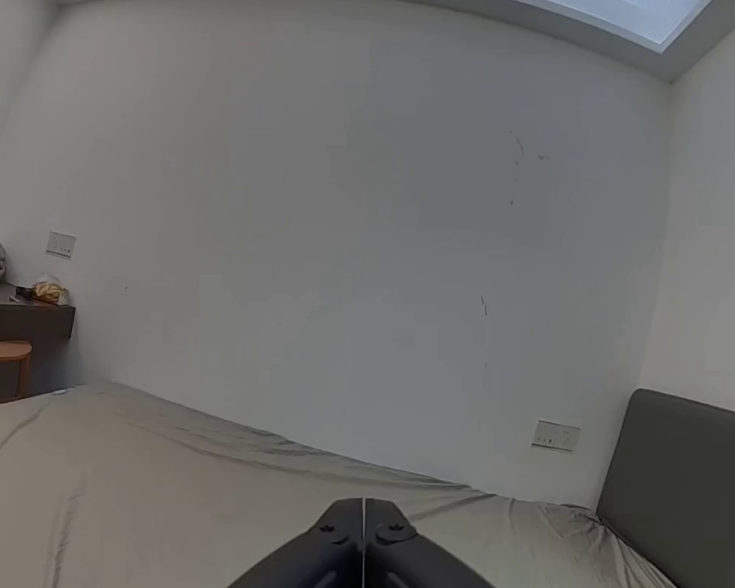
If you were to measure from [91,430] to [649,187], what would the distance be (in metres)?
2.141

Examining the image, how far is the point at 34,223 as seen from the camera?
1.614m

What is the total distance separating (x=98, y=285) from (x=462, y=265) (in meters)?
1.464

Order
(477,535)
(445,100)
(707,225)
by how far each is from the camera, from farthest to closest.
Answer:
(445,100) → (707,225) → (477,535)

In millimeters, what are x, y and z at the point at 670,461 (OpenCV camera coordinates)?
(914, 487, 1001)

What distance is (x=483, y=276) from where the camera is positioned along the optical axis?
1.460 metres

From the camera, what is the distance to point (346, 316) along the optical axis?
1481 mm

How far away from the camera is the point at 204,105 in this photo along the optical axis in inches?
62.44

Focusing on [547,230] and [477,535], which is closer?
[477,535]

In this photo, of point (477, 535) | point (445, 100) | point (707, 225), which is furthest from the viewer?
point (445, 100)

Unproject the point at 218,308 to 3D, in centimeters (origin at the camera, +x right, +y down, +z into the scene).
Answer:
(-55.2, 5.0, 151.6)

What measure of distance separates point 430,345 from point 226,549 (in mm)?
953

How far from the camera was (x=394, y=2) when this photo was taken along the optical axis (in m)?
1.568

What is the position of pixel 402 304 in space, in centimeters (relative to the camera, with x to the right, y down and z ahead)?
(12.1, 3.7, 147.1)

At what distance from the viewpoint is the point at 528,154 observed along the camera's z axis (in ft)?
4.867

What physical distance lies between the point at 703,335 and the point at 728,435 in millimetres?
395

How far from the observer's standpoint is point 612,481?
4.206 ft

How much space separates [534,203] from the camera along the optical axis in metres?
1.468

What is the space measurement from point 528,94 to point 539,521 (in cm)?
156.2

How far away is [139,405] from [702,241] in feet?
6.798

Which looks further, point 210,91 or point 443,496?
point 210,91

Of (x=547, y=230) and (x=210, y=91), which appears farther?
(x=210, y=91)

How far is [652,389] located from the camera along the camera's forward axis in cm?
128.8
